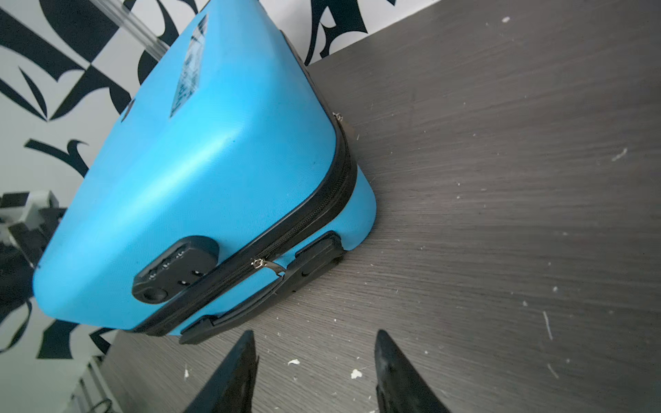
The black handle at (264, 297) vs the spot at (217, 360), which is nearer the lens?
black handle at (264, 297)
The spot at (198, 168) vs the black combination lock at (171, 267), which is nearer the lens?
spot at (198, 168)
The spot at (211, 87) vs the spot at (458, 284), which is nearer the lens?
spot at (211, 87)
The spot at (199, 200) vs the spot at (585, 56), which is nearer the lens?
spot at (199, 200)
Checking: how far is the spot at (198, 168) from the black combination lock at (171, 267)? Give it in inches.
3.0
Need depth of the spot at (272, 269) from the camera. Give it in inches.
8.5
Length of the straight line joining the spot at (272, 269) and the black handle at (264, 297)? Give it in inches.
1.4
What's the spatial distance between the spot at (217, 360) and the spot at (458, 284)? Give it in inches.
12.5
